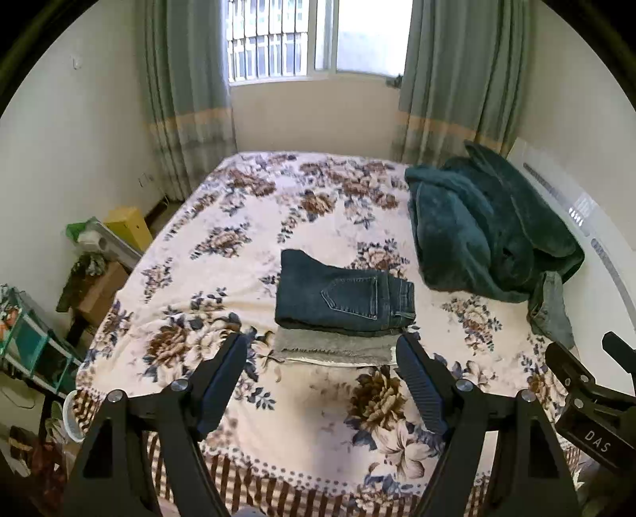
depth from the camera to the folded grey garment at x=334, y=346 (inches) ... 20.1
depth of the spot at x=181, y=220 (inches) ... 36.3
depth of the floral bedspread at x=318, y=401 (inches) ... 19.6
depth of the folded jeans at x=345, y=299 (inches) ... 21.2
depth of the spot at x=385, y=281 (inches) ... 22.2
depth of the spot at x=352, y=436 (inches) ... 17.4
